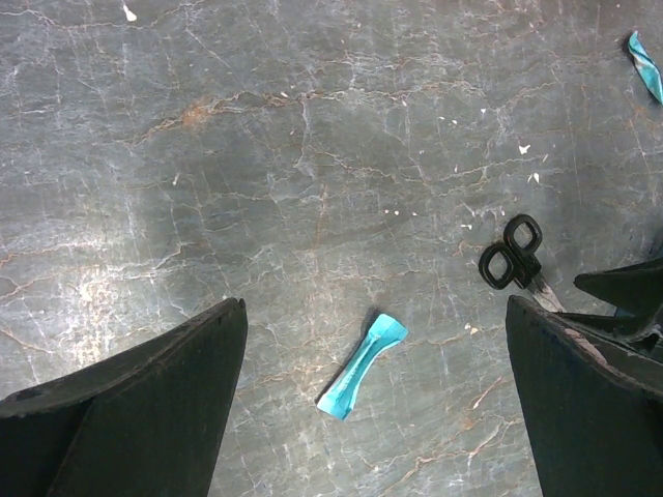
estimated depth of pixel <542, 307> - 34.7 cm
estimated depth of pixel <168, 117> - 25.1 cm
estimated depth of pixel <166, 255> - 25.7 cm
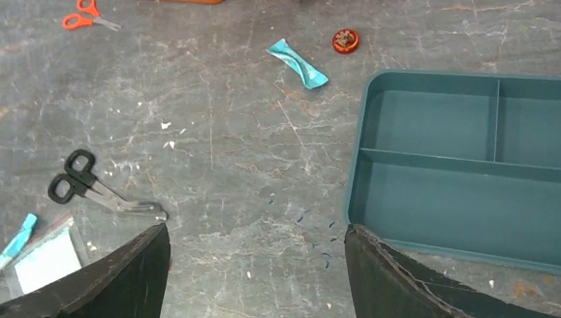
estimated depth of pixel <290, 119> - 41.0 cm
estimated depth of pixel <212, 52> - 46.4 cm
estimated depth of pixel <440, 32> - 41.5 cm
